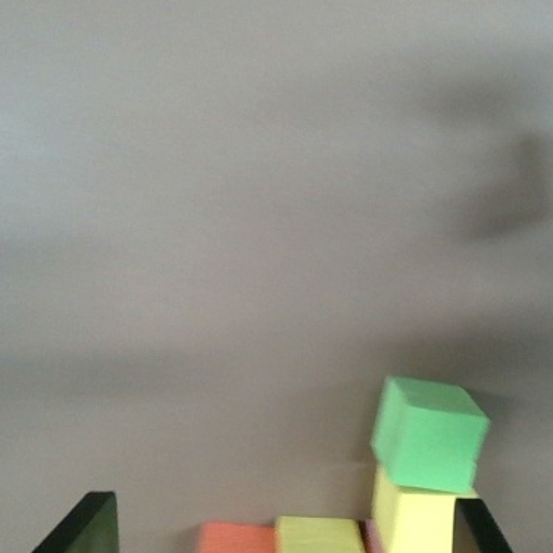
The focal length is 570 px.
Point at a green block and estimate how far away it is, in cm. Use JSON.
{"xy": [430, 430], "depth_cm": 40.1}
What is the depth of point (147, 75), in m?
0.387
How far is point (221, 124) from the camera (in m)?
0.399
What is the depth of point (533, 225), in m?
0.436
